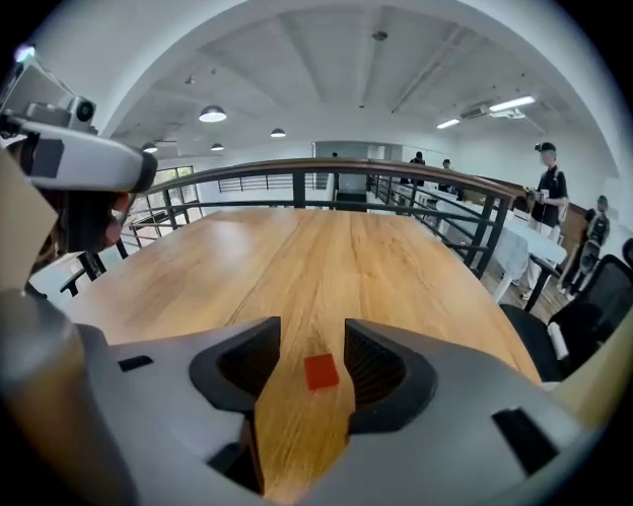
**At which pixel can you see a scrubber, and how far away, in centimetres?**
Not in frame.

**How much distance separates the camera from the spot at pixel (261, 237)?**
44.3 cm.

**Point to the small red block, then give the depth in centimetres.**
(322, 373), 13.4 cm

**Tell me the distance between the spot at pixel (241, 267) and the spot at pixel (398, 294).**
31.4 cm.

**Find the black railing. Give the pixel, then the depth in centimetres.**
(299, 189), 80.2 cm

